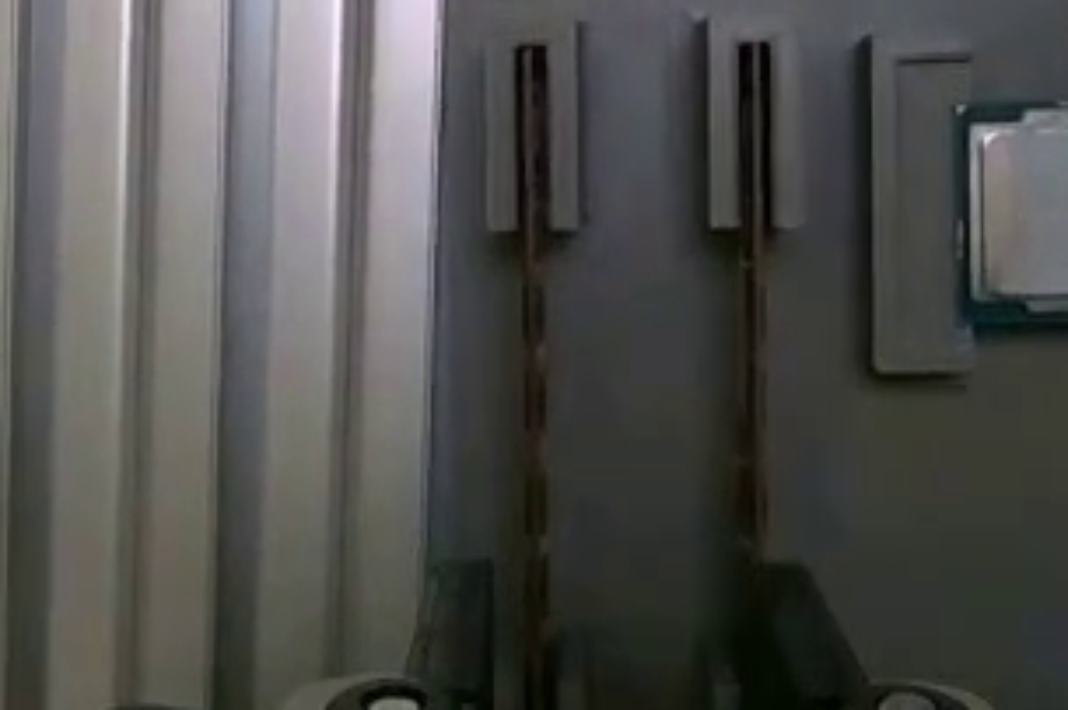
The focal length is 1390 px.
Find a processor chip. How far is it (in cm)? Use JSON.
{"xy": [1066, 180], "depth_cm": 22.8}
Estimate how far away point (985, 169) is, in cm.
22.9
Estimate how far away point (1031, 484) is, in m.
0.241
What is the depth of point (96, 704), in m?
0.257
